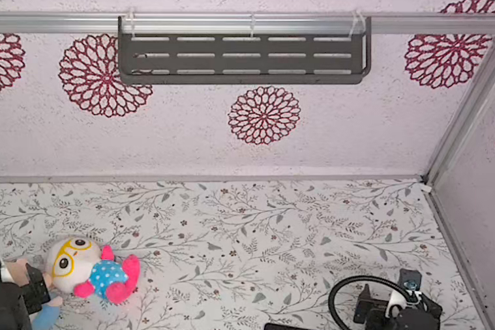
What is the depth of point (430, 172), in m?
1.26
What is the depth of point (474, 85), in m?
1.06
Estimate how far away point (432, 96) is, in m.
1.10
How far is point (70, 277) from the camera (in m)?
0.98
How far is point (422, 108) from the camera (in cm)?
112.5
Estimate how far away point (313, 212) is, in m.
1.18
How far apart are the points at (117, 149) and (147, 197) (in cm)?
14.1
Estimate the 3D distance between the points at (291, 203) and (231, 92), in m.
0.31
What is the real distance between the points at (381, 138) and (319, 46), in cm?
36.0
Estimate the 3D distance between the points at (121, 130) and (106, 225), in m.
0.23
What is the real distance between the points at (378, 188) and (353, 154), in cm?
10.7
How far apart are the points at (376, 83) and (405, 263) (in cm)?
40.6
